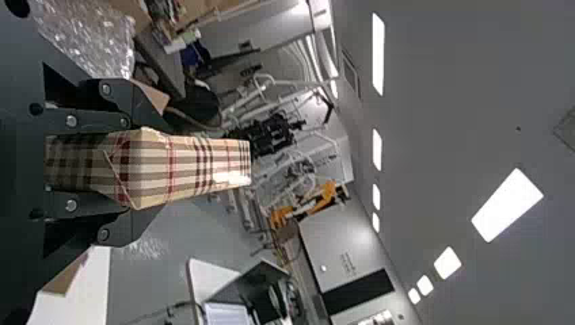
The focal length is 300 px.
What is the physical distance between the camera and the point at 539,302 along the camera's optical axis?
2.630 meters

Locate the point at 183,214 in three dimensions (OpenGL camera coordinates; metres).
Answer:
(-0.991, -0.492, -2.701)

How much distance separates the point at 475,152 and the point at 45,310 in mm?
3162

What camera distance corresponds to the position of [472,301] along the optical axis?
3.949 m

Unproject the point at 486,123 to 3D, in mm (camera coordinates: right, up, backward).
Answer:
(1658, 319, -2489)

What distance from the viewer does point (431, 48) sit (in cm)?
285.1

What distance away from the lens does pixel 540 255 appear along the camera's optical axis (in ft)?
7.857

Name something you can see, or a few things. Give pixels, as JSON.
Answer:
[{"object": "plaid box", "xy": [186, 165]}]

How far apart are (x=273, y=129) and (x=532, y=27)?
87.69 inches

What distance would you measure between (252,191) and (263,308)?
13.050ft

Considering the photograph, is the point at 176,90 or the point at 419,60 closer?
the point at 176,90

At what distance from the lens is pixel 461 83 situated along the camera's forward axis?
260.7cm

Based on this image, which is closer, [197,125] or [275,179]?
[197,125]

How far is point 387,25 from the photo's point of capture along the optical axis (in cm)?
356.1

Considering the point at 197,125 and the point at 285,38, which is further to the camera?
the point at 285,38

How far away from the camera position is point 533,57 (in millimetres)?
1853

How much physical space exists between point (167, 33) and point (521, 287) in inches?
143.80

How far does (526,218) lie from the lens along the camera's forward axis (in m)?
2.397
